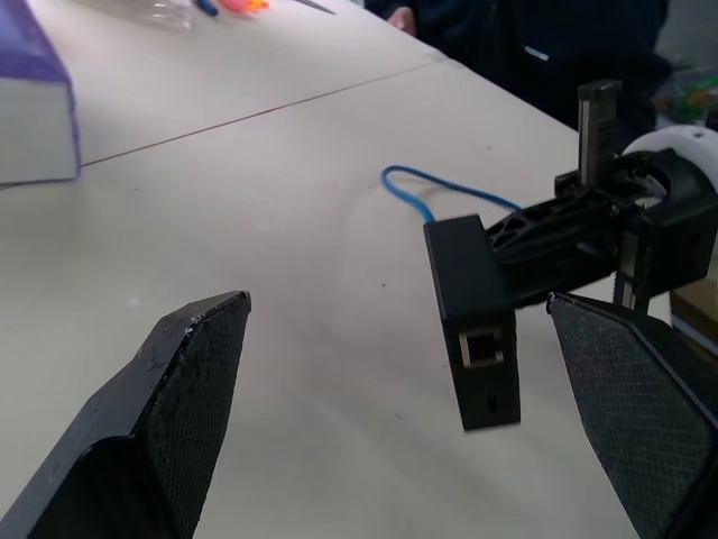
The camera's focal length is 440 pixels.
The z-distance from the camera to the spot at (186,403) is 6.9 cm.
The distance of the spot at (649,188) from the spot at (213,451) is about 16.1 cm.
The distance between the lens and the spot at (649,188) is 15.4 cm.
Relative to the camera, the spot at (375,494) sits at a depth of 17.9 cm.
The spot at (209,374) sits 7.8 cm from the camera.
The spot at (476,255) has a depth from the camera of 13.5 cm.
